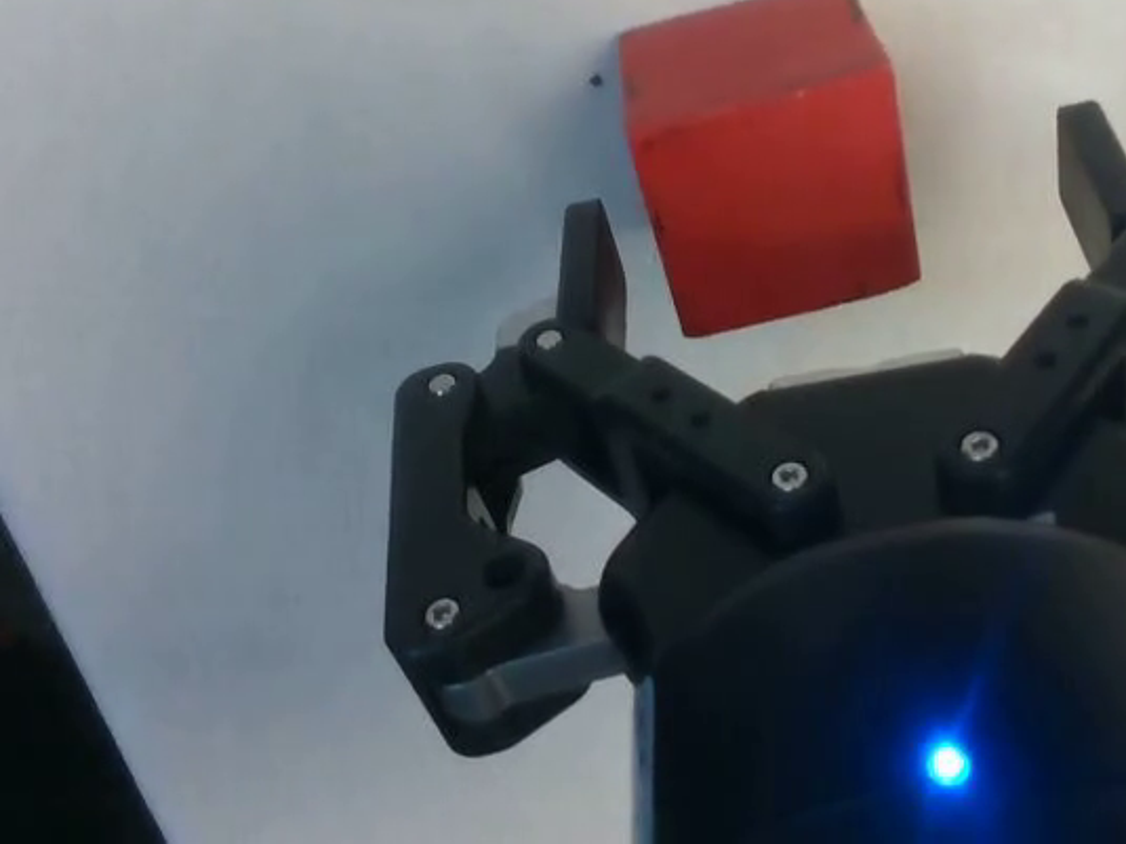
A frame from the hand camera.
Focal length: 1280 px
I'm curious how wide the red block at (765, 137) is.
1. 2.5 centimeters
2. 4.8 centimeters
2.
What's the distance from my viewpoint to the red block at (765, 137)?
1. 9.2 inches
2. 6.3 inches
1.
